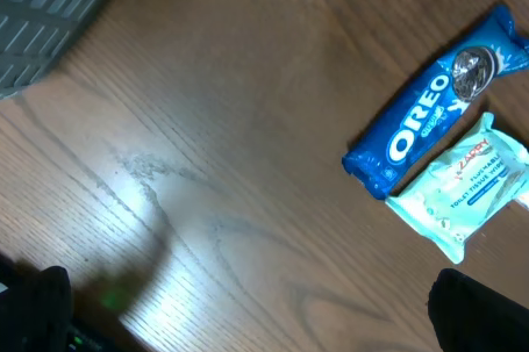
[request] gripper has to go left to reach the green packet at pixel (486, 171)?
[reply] no
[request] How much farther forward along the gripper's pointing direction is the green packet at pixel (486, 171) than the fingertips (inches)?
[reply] 8.4 in ahead.
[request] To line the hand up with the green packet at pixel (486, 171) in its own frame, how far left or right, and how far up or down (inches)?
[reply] Move 8.1 in to the right and 3.2 in down.
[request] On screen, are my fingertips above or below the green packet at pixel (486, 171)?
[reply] The fingertips appear below the green packet at pixel (486, 171) in the frame.
